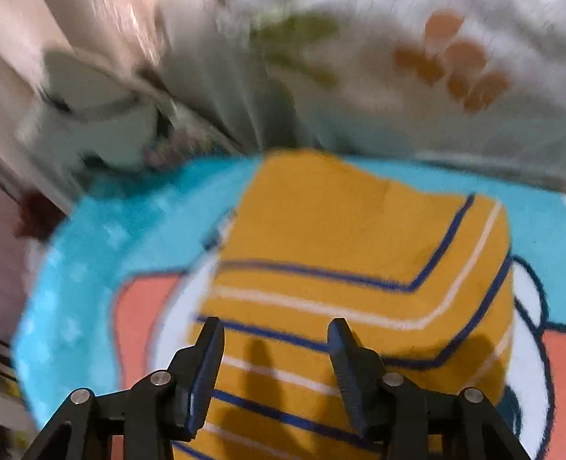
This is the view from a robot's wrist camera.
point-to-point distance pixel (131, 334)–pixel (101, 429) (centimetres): 26
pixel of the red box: not in the image
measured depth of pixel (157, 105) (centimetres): 32
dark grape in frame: N
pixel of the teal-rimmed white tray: teal-rimmed white tray not visible
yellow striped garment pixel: (362, 265)
